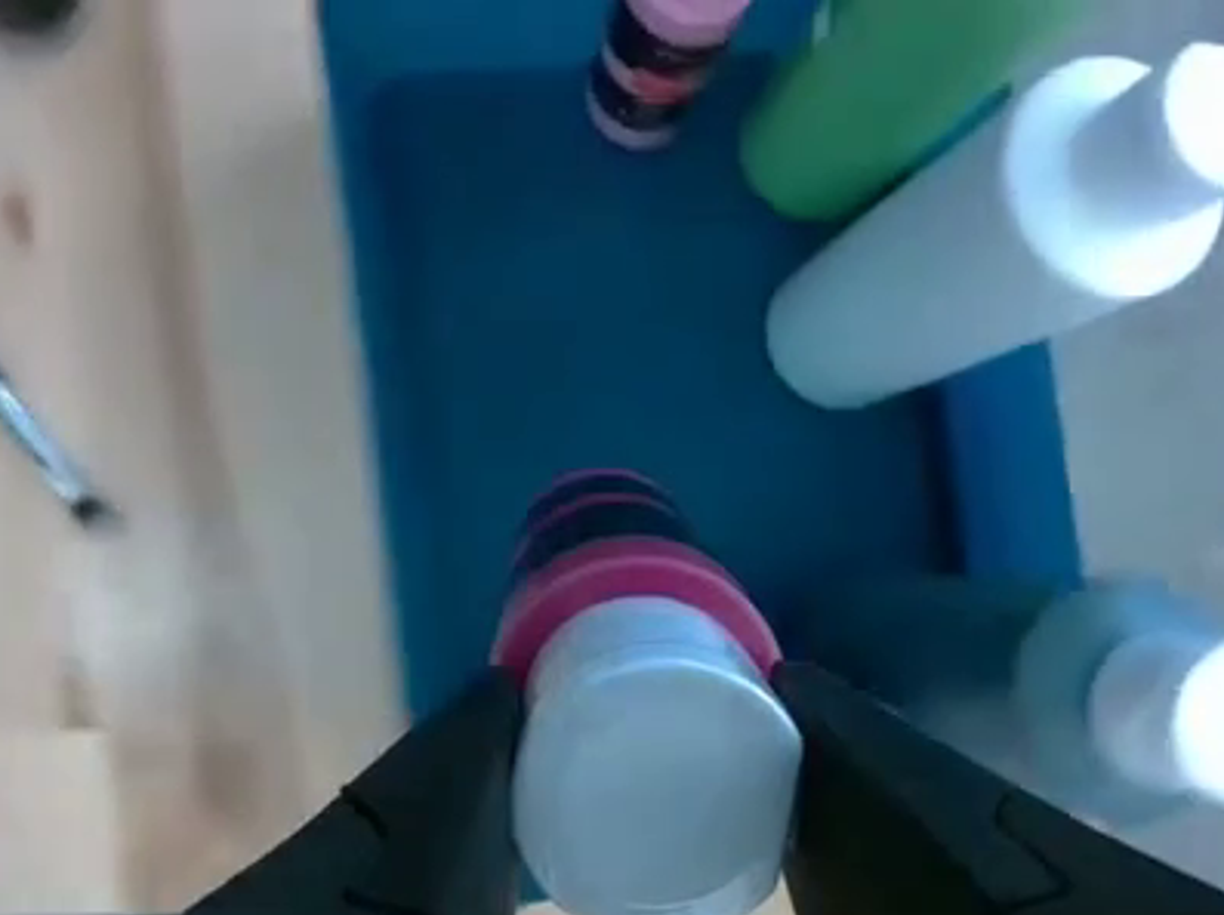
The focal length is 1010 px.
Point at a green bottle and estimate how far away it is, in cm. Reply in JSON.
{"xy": [907, 63], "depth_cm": 24.0}
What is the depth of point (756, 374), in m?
0.328
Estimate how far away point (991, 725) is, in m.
0.206
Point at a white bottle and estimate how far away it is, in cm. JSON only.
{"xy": [1052, 226], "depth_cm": 19.5}
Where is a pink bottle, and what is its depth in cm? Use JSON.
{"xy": [670, 60], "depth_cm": 27.1}
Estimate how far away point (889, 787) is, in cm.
7.5
